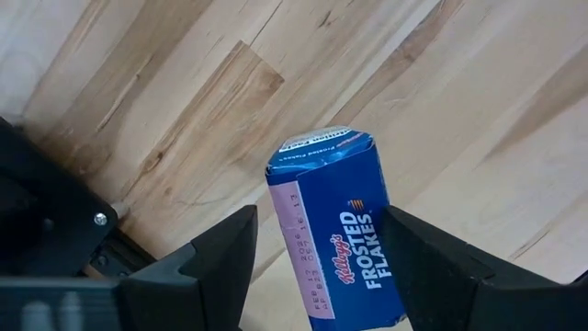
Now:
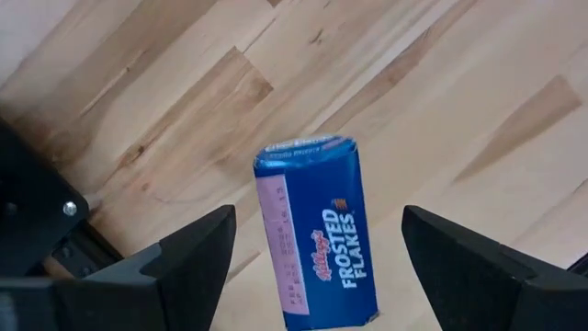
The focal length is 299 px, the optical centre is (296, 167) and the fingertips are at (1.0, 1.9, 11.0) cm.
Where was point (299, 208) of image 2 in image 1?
[315, 213]
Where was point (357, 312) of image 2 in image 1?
[384, 312]
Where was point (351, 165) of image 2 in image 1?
[368, 162]
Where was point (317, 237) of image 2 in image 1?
[336, 241]
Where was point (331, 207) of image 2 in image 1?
[348, 208]
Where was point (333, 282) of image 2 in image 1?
[356, 285]
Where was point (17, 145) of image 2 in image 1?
[46, 164]
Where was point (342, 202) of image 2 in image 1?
[359, 203]
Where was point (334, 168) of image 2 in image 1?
[350, 167]
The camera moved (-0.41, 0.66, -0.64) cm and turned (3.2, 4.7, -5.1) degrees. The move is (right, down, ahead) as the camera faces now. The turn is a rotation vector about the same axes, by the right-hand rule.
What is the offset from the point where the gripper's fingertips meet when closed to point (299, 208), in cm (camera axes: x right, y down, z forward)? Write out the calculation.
Same point in image 1: (315, 213)
Lens distortion: small
With the camera's turn undone = (315, 213) rotated by (-3.2, -4.7, 5.1) degrees = (286, 231)
Disparity in y = 231 - 208 = 23 px
Pixels from centre = 231 - 167 = 64 px
Depth = (focal length * move down - pixels from centre * move ahead) / disparity = (299 * 0.66 - 64 * (-0.64)) / 23 = (197.34 - (-40.96)) / 23 = 238.3 / 23 = 10.4 cm
Right of the camera = (x - centre x) * depth / focal length = (299 - 296) * 10.4 / 299 = 0.1 cm
Down from the camera = (y - centre y) * depth / focal length = (208 - 167) * 10.4 / 299 = 1.4 cm
From the fingertips = (right, down, depth) - fingertips = (0.1, 1.4, 10.4) - (1.0, 1.9, 11.0) = (-0.9, -0.5, -0.6) cm
If I closed now, would that point be between the fingertips? yes
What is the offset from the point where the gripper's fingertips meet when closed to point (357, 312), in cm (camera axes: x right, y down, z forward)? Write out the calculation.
Same point in image 1: (384, 312)
Lens distortion: small
With the camera's turn undone = (384, 312) rotated by (-3.2, -4.7, 5.1) degrees = (346, 337)
Disparity in y = 337 - 312 = 25 px
Pixels from centre = 337 - 167 = 170 px
Depth = (focal length * move down - pixels from centre * move ahead) / disparity = (299 * 0.66 - 170 * (-0.64)) / 25 = (197.34 - (-108.8)) / 25 = 306.14 / 25 = 12.2 cm
Right of the camera = (x - centre x) * depth / focal length = (357 - 296) * 12.2 / 299 = 2.5 cm
Down from the camera = (y - centre y) * depth / focal length = (312 - 167) * 12.2 / 299 = 5.9 cm
From the fingertips = (right, down, depth) - fingertips = (2.5, 5.9, 12.2) - (1.0, 1.9, 11.0) = (1.5, 4.0, 1.2) cm
If I closed now, would that point be between the fingertips? no
